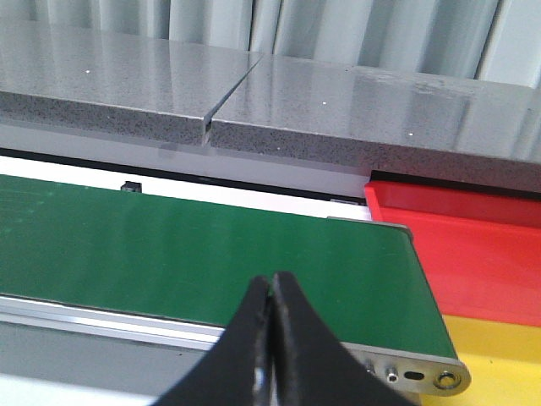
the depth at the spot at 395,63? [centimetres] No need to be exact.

Approximately 115 centimetres

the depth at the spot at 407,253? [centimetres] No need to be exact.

Approximately 35 centimetres

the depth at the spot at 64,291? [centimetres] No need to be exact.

Approximately 27 centimetres

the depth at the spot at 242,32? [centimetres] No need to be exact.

Approximately 113 centimetres

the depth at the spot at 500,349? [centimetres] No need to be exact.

Approximately 34 centimetres

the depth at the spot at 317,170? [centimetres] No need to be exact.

Approximately 55 centimetres

